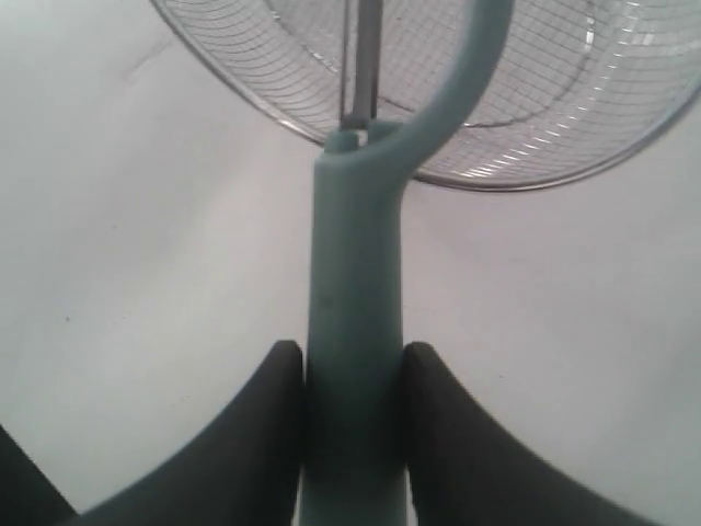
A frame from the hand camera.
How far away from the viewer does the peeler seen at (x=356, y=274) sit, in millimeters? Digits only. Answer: 104
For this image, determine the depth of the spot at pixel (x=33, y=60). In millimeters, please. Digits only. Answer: 377
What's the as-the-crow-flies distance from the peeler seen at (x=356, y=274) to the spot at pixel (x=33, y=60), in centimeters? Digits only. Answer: 37.4
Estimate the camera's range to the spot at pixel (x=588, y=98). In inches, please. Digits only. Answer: 11.2
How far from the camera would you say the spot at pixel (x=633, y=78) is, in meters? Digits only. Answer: 0.266
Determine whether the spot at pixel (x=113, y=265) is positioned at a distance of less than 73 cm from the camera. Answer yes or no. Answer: yes
